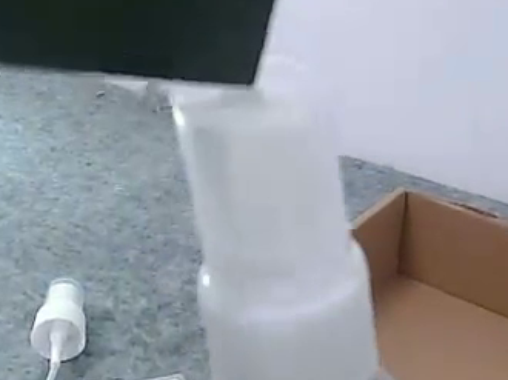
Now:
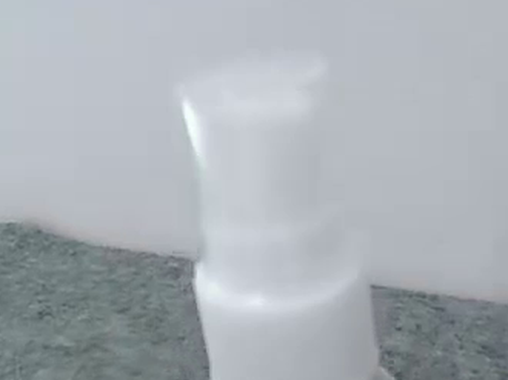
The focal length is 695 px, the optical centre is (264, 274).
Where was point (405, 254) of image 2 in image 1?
[491, 162]
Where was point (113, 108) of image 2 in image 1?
[330, 30]
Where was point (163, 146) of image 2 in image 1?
[354, 62]
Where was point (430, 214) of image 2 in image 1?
out of view
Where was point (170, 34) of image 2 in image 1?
out of view
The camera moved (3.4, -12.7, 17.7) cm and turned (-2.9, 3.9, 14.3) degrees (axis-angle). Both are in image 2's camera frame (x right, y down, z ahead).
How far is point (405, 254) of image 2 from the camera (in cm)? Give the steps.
In image 1: (491, 162)
Lens distortion: small
With the camera's turn undone = (491, 162) rotated by (2.9, -3.9, -14.3) degrees = (404, 82)
Shift in y = 82 - 254 = -172 px
Pixels from centre = 82 - 274 = -192 px
Depth = (focal length * move down - pixels from centre * move ahead) / shift = (695 * (-12.7) - (-192) * 17.7) / (-172) = (-8826.5 - (-3398.4)) / (-172) = -5428.1 / (-172) = 31.6 cm
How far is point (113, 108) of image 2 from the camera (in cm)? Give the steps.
In image 1: (330, 30)
Lens distortion: small
With the camera's turn undone = (330, 30) rotated by (2.9, -3.9, -14.3) degrees = (216, -13)
Shift in y = -13 - 108 = -121 px
Pixels from centre = -13 - 274 = -287 px
Depth = (focal length * move down - pixels from centre * move ahead) / shift = (695 * (-12.7) - (-287) * 17.7) / (-121) = (-8826.5 - (-5079.9)) / (-121) = -3746.6 / (-121) = 31.0 cm
